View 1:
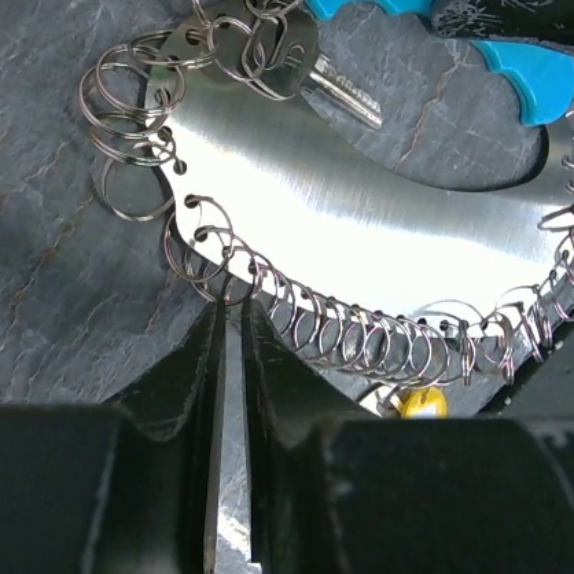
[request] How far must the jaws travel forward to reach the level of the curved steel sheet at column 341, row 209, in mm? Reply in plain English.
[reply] Around 36 millimeters forward.
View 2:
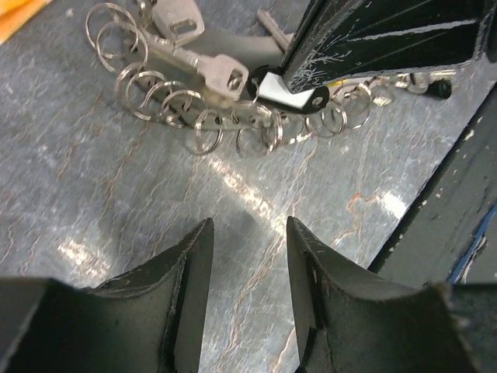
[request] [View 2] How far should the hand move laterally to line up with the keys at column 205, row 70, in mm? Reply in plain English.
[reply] Close to 22 millimeters to the left.
